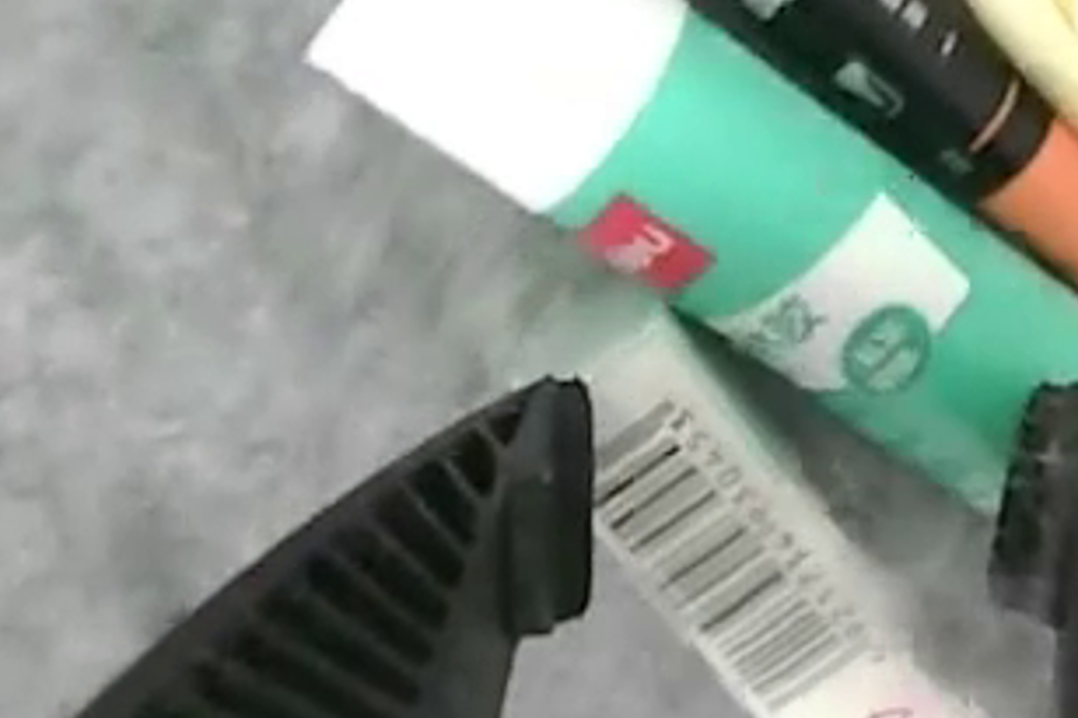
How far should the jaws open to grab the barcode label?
That'd be about 1.2 centimeters.
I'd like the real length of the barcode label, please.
About 2.7 centimeters.
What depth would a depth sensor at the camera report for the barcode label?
It's 13.0 centimeters away.
